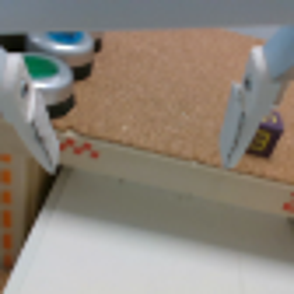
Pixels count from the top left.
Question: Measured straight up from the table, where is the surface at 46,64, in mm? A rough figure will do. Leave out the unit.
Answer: 37

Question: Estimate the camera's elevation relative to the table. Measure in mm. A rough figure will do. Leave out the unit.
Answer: 206

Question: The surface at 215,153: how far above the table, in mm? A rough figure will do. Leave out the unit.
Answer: 0

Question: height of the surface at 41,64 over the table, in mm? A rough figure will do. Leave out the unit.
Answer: 37

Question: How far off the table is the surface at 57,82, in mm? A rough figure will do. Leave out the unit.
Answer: 35

